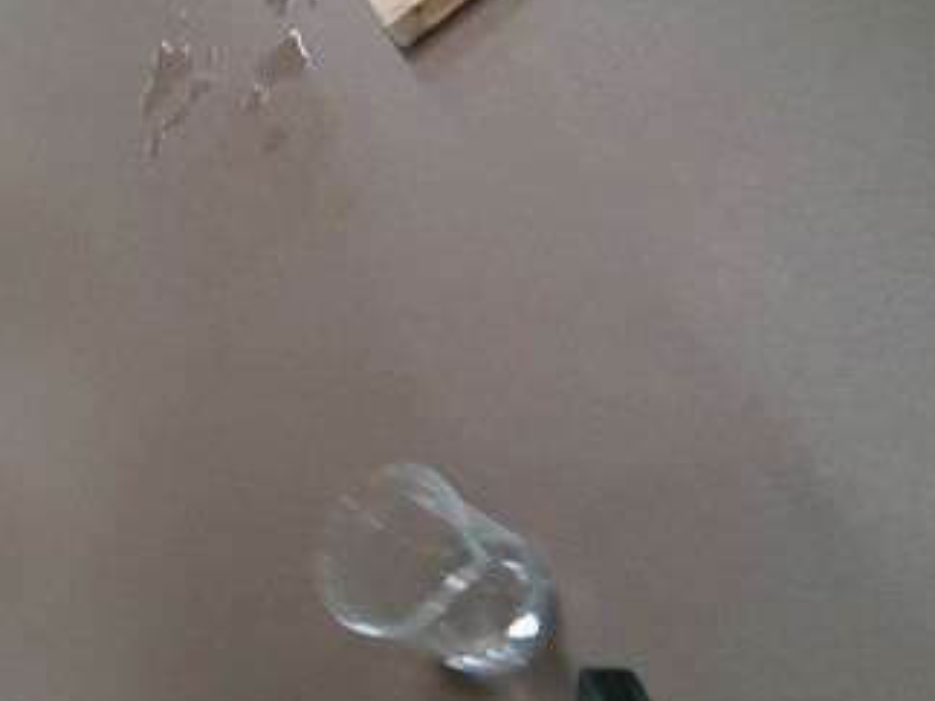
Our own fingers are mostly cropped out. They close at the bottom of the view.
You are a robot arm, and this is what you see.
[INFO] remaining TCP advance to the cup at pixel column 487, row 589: 173 millimetres
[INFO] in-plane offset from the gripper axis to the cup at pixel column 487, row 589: 60 millimetres right, 54 millimetres down
